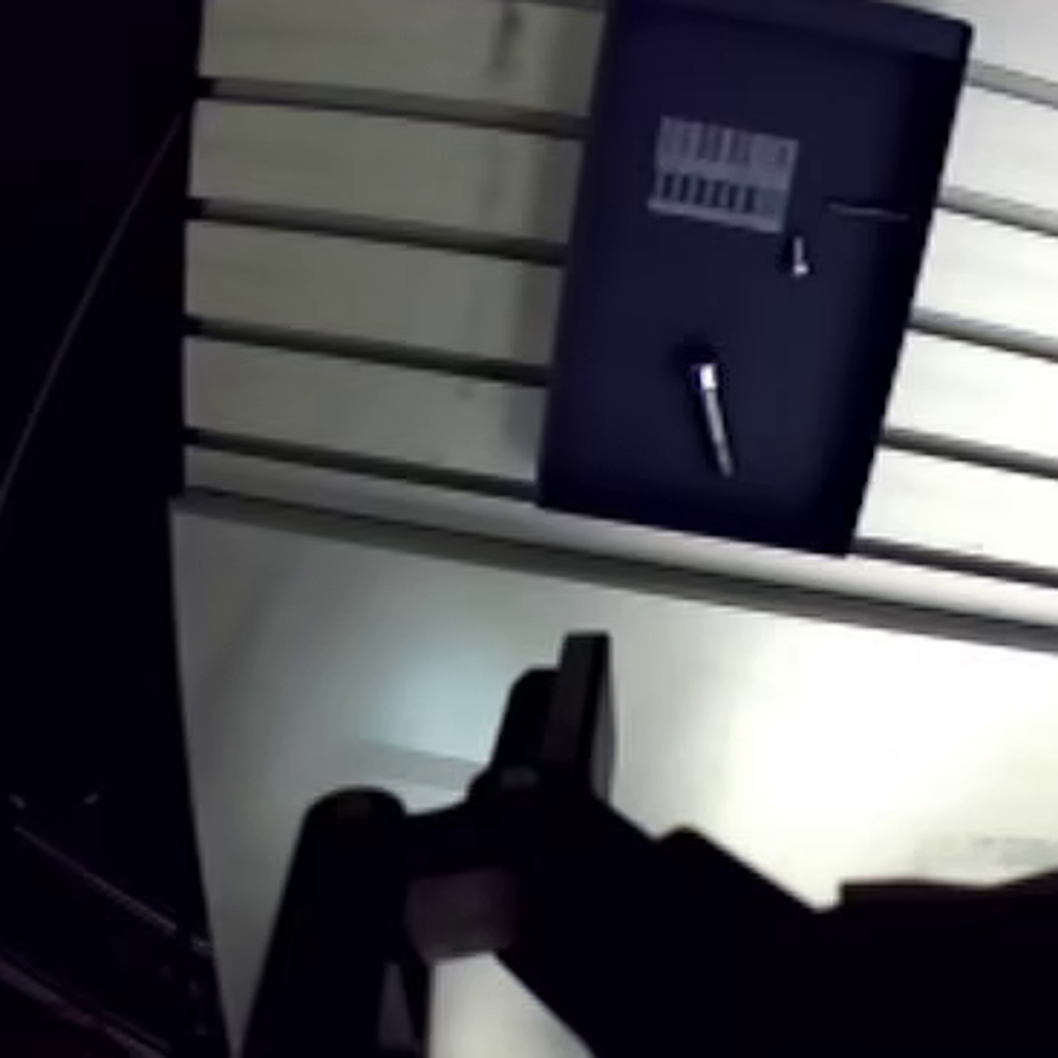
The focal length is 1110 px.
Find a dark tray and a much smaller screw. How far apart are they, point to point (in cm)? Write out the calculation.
Dark tray: pixel (627, 350), depth: about 42.3 cm
Much smaller screw: pixel (799, 255), depth: about 40.1 cm
Gap in the image plane: about 7.3 cm
Depth gap = 42.3 - 40.1 = 2.2 cm
Total distance = sqrt(gap in the image plane^2 + depth gap^2) = sqrt(7.3^2 + 2.2^2) = 7.6 cm
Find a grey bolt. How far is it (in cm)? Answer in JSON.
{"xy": [713, 407], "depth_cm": 42.1}
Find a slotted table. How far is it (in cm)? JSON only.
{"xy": [341, 295], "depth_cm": 41.9}
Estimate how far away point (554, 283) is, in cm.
41.7
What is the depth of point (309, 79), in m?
0.38
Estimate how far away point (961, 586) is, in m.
0.47
